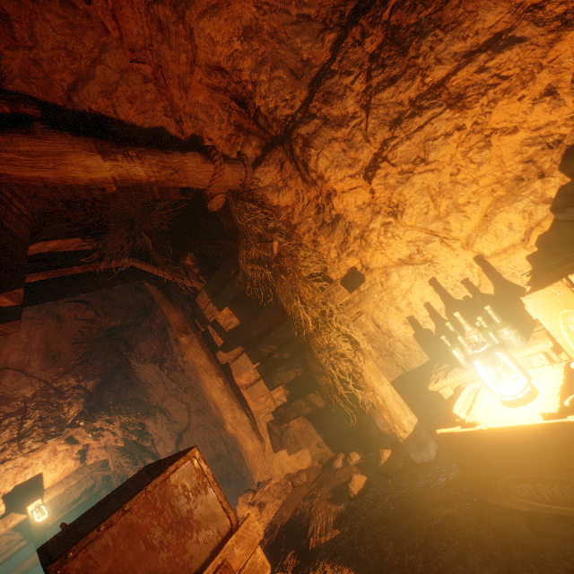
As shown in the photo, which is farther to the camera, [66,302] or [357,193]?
[66,302]

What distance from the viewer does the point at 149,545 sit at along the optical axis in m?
1.92

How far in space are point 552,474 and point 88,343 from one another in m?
6.89

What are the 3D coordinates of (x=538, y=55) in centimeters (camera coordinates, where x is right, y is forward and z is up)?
(190, 217, 175)

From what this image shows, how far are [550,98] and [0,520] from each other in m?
12.3

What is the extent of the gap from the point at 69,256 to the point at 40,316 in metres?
1.77

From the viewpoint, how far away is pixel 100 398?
7125 mm

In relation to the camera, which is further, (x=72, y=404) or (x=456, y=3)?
(x=72, y=404)

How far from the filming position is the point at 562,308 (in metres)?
1.97

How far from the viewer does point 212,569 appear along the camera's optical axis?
196 cm

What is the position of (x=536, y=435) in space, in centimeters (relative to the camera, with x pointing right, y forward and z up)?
(145, 167, -86)

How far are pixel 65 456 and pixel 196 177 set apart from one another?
886 centimetres

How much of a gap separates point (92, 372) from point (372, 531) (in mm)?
6622

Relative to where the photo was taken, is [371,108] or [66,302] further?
[66,302]

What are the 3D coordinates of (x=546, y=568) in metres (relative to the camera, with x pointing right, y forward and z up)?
(1.44, 1.59, -1.55)

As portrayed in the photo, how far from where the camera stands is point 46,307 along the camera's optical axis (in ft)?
16.5

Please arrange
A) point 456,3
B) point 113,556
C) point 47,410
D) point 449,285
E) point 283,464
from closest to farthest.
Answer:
point 113,556 < point 456,3 < point 449,285 < point 283,464 < point 47,410

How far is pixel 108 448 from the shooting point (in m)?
8.18

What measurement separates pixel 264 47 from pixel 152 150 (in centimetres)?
143

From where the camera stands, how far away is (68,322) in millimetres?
5320

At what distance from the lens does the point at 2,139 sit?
1751mm

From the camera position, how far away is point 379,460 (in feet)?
10.4

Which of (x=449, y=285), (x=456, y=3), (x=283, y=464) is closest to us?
(x=456, y=3)
